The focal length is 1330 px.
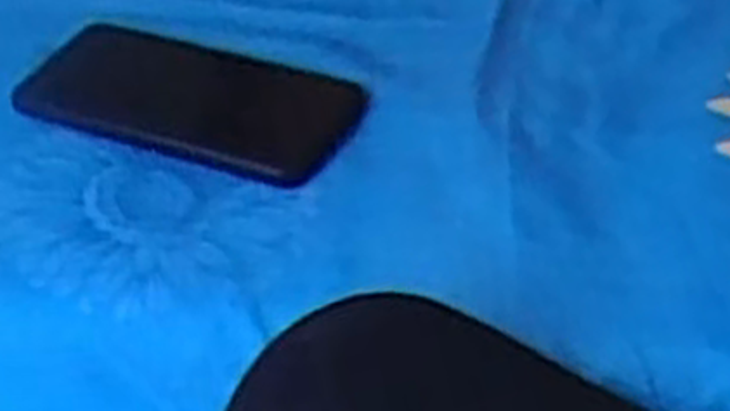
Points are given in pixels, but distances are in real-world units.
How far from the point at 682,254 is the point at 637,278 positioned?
0.071 feet

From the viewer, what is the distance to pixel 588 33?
63.9 cm

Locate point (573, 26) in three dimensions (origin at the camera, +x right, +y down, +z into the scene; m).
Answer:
(0.096, -0.083, 0.644)

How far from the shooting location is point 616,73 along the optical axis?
0.61m

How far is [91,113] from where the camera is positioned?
603mm

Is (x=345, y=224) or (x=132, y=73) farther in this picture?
(x=132, y=73)

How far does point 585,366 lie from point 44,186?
0.809 ft

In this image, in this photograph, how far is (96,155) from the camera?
0.58m

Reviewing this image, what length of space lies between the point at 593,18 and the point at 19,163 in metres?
0.28

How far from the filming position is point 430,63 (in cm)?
62.0

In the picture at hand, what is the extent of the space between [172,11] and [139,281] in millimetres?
197

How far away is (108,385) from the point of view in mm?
518

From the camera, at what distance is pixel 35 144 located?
1.971ft

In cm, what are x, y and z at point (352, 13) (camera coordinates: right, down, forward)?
(-0.7, -9.5, 67.1)

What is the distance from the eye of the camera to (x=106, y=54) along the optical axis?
0.64 m

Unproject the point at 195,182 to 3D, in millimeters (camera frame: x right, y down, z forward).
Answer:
(-73, -10, 568)

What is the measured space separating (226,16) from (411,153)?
0.502 feet

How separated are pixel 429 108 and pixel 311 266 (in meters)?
0.11

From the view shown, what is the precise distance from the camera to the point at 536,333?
1.610ft

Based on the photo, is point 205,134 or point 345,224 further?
point 205,134
